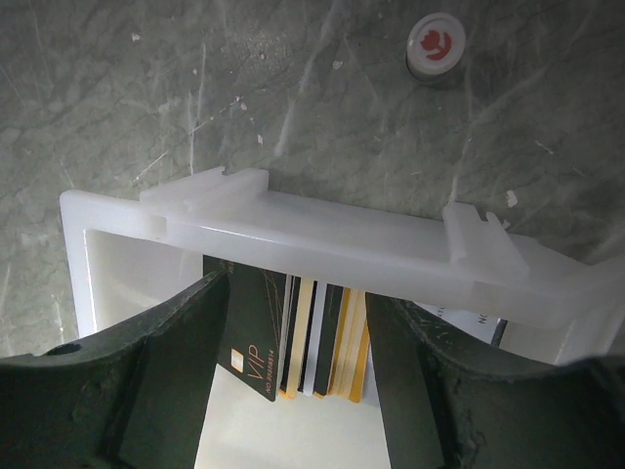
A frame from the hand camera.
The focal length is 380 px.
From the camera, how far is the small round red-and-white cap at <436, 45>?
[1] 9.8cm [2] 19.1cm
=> 1
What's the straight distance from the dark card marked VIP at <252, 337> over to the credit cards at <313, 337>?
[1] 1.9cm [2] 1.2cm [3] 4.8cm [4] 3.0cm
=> 4
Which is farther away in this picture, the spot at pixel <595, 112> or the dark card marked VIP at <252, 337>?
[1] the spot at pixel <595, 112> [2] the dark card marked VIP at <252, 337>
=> 2
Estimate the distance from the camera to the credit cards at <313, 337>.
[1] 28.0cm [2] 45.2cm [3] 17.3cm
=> 3
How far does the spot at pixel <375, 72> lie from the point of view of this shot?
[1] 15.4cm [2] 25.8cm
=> 1
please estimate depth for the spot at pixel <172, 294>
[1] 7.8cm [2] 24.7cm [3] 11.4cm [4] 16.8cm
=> 4
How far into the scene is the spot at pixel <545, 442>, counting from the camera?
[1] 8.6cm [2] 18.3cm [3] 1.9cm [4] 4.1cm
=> 4
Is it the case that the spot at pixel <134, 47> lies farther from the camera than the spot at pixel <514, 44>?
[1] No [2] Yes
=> 2
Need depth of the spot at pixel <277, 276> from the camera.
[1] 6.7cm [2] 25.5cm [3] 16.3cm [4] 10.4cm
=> 3
